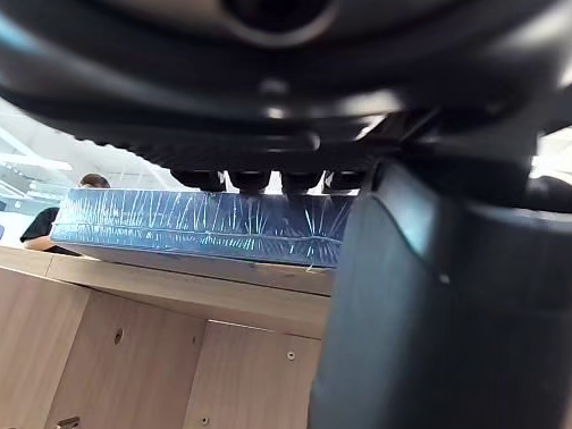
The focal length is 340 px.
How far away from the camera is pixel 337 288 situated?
6.9cm

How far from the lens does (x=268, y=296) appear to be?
0.196 m

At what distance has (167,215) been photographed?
15.1cm

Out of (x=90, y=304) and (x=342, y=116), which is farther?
(x=90, y=304)

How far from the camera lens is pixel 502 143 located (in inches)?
1.84

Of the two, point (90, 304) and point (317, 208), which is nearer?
point (317, 208)

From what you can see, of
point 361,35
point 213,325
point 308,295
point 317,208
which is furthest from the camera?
point 213,325

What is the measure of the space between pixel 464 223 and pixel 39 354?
239 mm

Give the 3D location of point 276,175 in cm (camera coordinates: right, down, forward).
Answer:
(-0.4, -1.5, 13.3)

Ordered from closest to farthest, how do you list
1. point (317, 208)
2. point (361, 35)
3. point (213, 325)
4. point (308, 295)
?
1. point (361, 35)
2. point (317, 208)
3. point (308, 295)
4. point (213, 325)

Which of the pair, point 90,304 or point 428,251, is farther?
point 90,304

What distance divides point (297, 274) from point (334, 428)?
0.086 meters

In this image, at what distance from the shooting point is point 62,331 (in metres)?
0.212

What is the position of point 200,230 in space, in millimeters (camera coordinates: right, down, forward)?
(-36, 7, 143)

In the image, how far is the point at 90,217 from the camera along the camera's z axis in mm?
164

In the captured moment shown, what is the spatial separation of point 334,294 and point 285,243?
0.059 meters

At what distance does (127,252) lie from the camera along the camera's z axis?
16.2cm

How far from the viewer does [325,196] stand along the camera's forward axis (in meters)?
0.130

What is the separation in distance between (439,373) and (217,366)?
508 mm

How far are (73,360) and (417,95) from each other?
265 millimetres

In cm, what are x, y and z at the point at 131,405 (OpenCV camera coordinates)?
(-15.0, 18.5, 32.0)

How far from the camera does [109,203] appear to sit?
6.41 inches

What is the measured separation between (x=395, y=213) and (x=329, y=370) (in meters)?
0.033
